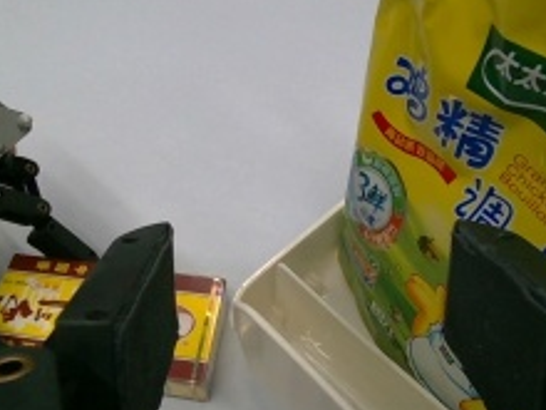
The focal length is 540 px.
Which has the larger distance to the camera, pixel 415,254 or pixel 83,170?

Pixel 83,170

Which object lies further away from the lens, pixel 85,127 or pixel 438,108?

Pixel 85,127

Is the gap between the camera and pixel 447,187 smaller than 0.36 m?

Yes

please estimate depth for pixel 48,192
(in m)

About 0.35 m

Measure how far pixel 415,254 and pixel 83,170 are from each other. (in m)

About 0.25 m

